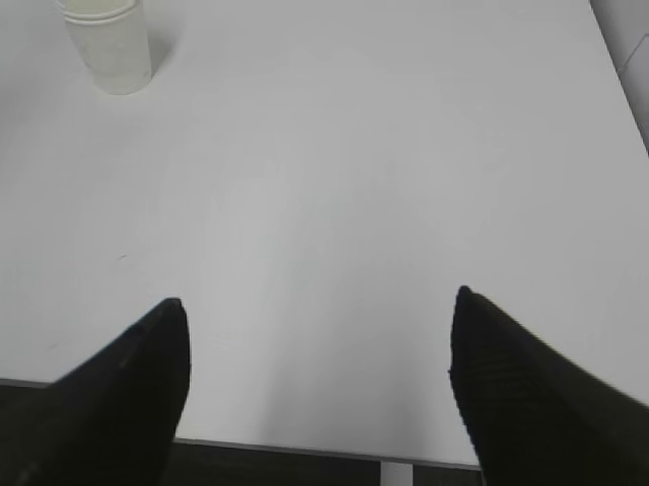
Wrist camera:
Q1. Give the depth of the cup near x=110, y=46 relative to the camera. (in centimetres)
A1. 40.5

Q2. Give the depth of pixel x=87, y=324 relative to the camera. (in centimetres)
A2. 33.0

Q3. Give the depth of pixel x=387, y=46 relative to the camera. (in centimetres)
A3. 51.0

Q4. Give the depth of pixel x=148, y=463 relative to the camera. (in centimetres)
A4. 9.0

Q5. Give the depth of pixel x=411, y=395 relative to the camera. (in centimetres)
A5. 32.4

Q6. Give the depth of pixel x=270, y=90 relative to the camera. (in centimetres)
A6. 46.2

